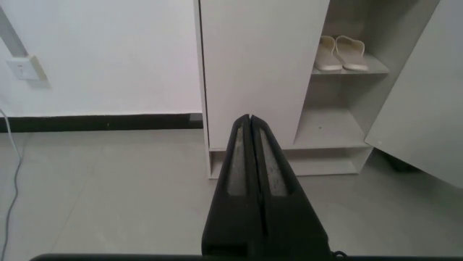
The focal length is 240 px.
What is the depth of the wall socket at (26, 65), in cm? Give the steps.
Real size ≈ 6.9 cm
Endpoints: (26, 56), (26, 79)
Size in pixels = 79 − 56 = 23 px
Depth = focal length × real size / size in pixels = 240 × 6.9 / 23 = 72.0 cm
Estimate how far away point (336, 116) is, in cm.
72.8
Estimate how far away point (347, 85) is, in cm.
75.7
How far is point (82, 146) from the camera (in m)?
0.793
